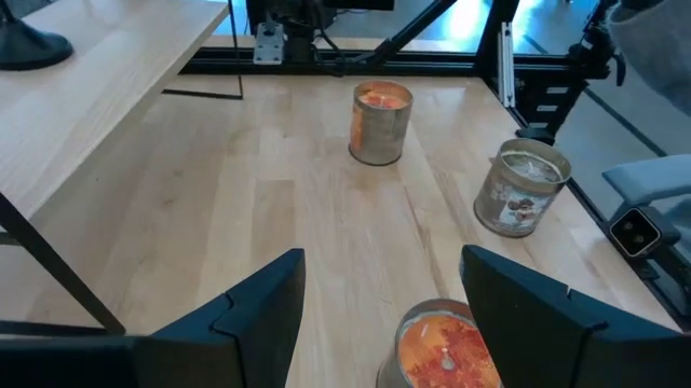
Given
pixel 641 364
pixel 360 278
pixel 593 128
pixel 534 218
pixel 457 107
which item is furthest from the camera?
pixel 593 128

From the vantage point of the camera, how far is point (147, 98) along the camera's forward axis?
0.302 metres

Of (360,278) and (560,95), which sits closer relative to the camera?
(360,278)

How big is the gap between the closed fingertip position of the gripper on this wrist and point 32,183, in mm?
235

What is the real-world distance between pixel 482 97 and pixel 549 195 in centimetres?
33.4

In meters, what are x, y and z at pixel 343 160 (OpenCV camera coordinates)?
(-0.006, -0.052, 0.485)

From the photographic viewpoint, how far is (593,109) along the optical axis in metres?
2.366

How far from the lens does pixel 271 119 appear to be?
21.25 inches

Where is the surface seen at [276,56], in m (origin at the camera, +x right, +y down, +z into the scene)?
(-0.131, -0.260, 0.641)

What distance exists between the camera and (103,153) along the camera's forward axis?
0.253 meters

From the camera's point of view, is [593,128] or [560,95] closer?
[560,95]

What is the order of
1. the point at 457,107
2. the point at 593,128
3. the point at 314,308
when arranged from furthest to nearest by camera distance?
1. the point at 593,128
2. the point at 457,107
3. the point at 314,308

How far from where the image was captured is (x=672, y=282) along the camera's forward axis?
374mm

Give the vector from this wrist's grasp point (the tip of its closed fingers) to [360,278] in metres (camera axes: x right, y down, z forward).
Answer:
(0.002, 0.063, 0.245)

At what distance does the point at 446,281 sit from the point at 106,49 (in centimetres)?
42.0

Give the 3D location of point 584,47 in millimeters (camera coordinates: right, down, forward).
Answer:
(485, -308, 710)

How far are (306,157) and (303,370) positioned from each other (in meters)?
0.277

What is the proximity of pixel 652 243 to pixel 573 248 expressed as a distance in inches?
2.80

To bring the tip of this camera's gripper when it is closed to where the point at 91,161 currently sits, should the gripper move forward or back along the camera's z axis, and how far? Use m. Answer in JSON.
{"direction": "forward", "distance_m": 0.131}

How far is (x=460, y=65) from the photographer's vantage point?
0.694m

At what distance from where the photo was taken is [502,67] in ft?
2.079

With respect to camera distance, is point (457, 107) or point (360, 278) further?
point (457, 107)

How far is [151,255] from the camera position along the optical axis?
1.164ft

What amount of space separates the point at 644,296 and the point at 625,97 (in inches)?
110.53

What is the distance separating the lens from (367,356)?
301 millimetres

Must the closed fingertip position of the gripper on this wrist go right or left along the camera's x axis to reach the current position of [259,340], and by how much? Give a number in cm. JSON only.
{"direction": "left", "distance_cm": 2.8}

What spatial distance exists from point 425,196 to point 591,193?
23.8 cm
